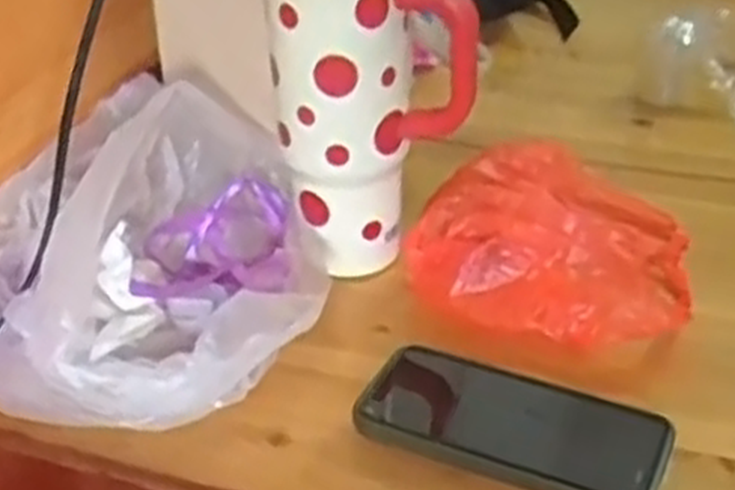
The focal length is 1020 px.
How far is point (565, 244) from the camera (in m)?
0.65
